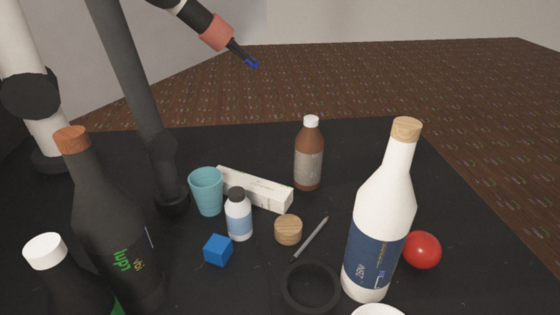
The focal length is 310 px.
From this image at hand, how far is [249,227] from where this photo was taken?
1.873ft

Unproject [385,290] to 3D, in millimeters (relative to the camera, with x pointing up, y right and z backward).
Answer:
(-207, 164, -477)

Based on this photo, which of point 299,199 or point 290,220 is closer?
point 290,220

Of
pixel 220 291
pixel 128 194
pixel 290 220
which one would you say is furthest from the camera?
pixel 290 220

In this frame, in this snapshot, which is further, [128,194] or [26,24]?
[26,24]

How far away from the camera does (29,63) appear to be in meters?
0.627

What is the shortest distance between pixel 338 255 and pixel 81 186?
0.415m

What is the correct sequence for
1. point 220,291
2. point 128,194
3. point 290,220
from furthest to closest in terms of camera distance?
point 290,220 → point 220,291 → point 128,194

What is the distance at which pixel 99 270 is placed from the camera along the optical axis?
0.397 metres

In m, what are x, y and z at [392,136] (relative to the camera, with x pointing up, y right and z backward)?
(0.023, 0.125, -0.343)

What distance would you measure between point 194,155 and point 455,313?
25.23 inches

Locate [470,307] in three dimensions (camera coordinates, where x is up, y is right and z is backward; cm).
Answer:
(-23.2, 29.5, -47.7)

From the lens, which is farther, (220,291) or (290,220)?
(290,220)

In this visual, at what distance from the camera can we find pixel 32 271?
0.525 metres

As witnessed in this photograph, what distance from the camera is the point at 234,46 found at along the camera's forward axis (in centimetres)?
86.4

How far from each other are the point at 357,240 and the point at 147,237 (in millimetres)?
286

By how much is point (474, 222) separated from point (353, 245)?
341mm

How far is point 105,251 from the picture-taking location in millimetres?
371

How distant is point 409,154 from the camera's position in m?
0.343

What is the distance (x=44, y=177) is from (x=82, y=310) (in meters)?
0.553

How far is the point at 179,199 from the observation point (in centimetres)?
62.0

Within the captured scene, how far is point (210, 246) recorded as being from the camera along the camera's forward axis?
0.524 metres

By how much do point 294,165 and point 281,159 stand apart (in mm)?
115
